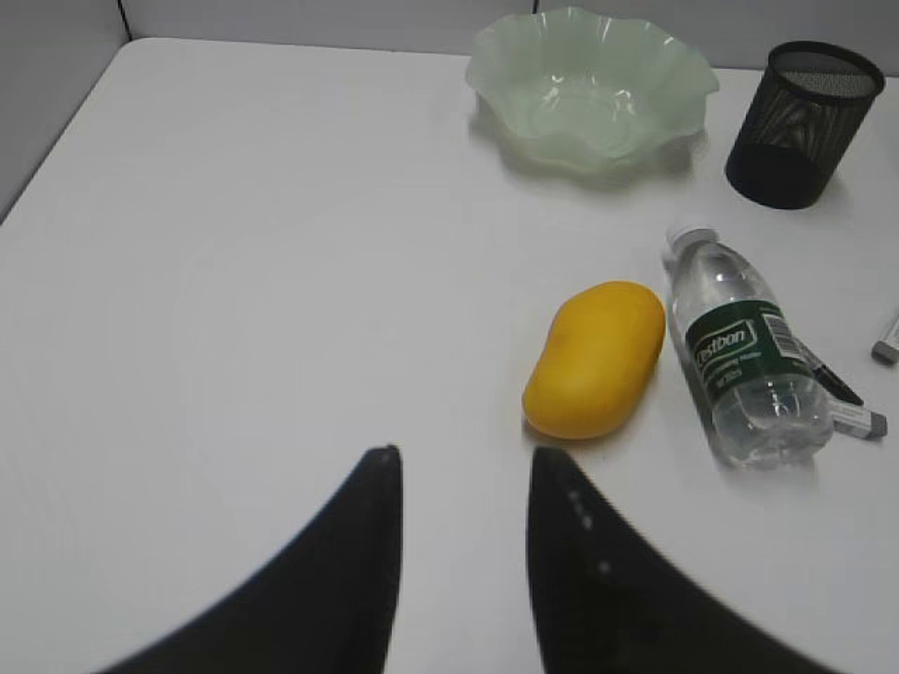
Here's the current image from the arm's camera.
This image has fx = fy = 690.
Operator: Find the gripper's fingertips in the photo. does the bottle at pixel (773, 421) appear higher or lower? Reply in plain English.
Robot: The bottle at pixel (773, 421) is higher in the photo.
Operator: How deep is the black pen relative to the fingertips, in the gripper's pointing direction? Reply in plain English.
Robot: I'd say 0.298 m.
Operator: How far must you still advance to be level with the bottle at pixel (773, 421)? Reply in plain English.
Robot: 0.222 m from the fingertips.
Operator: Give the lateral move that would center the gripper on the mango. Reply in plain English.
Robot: 0.074 m right, approximately.
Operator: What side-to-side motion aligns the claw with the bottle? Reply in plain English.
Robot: Roughly 0.166 m right.
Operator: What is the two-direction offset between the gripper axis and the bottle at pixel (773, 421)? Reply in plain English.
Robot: You'd move 0.166 m right and 0.109 m down.
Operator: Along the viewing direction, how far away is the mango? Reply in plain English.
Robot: About 0.378 m.
